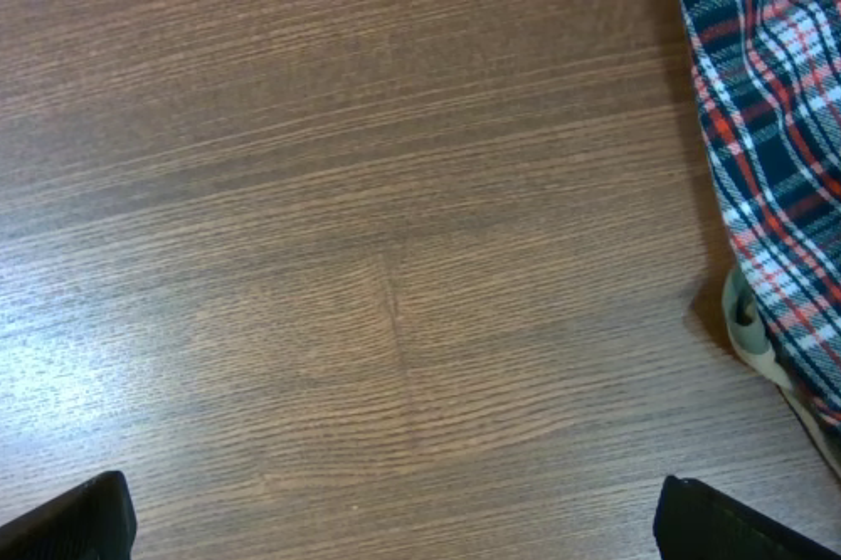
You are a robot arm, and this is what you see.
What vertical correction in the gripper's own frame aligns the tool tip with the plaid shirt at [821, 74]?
In the gripper's own frame, the vertical correction needed to align with the plaid shirt at [821, 74] is 0.063 m up.
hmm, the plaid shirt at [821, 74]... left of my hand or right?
With respect to the fingers, the plaid shirt at [821, 74] is located on the right.
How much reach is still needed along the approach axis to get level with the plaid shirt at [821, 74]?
Along the tool axis, the plaid shirt at [821, 74] sits beyond the tool tip by 0.193 m.
